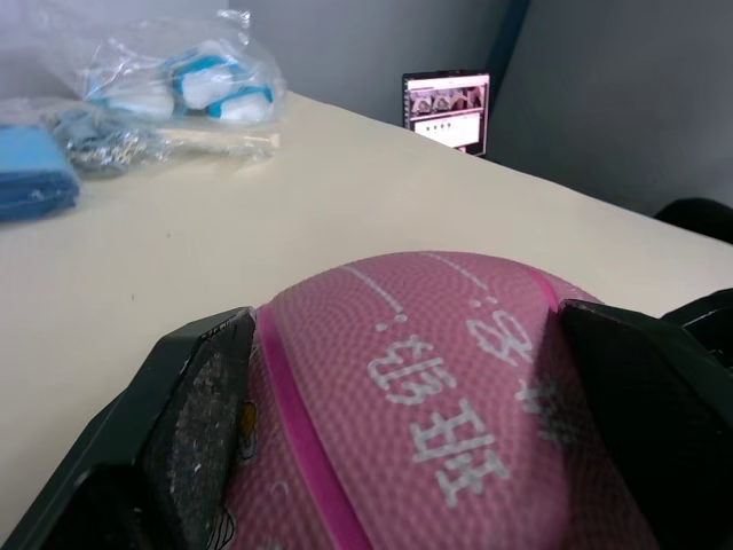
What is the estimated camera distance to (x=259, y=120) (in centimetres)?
55.8

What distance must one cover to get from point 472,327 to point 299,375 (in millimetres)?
35

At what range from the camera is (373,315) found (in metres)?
0.090

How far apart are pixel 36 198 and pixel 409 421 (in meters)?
0.386

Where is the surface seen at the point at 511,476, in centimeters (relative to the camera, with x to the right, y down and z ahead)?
(2.3, 3.2, 6.7)

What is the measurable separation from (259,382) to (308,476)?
2.6cm

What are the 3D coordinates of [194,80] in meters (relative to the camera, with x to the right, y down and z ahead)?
(-0.191, -0.217, 0.506)

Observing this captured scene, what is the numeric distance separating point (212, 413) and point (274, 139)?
0.463 meters

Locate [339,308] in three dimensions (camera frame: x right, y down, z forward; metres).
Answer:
(-0.005, 0.008, 0.094)

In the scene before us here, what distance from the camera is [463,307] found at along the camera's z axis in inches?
3.61

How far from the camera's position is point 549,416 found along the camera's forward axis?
78 mm

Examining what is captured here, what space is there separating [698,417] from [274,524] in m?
0.064

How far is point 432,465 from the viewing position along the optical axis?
0.067 metres

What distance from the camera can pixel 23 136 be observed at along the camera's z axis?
36.1 cm

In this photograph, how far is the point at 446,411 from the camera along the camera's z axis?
0.073 m

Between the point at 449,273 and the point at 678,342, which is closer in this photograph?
the point at 678,342

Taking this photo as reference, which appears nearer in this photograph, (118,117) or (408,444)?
(408,444)

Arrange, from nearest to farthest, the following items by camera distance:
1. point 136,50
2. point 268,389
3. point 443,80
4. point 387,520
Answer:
point 387,520 < point 268,389 < point 136,50 < point 443,80

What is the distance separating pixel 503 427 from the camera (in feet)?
0.236

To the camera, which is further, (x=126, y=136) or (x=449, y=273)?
(x=126, y=136)

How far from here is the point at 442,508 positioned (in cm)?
6.3

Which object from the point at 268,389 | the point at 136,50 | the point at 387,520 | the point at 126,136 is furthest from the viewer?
the point at 136,50

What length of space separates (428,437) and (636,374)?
1.42 inches
